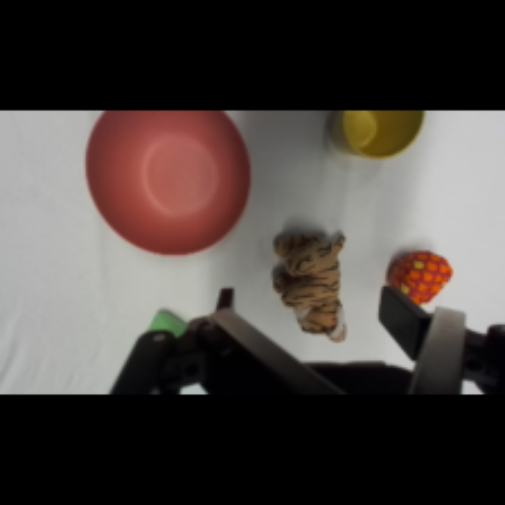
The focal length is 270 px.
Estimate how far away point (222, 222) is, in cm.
32.0
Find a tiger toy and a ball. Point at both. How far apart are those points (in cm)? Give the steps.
Tiger toy: pixel (309, 282), depth: about 31.2 cm
Ball: pixel (420, 276), depth: about 31.8 cm
Difference across the image: about 13.0 cm
Depth difference = 31.8 - 31.2 = 0.6 cm
Distance = sqrt(difference across the image^2 + depth difference^2) = sqrt(13.0^2 + 0.6^2) = 13.0 cm
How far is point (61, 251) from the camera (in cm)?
36.0
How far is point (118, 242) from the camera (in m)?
0.36
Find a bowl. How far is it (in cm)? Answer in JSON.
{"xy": [170, 179], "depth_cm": 33.8}
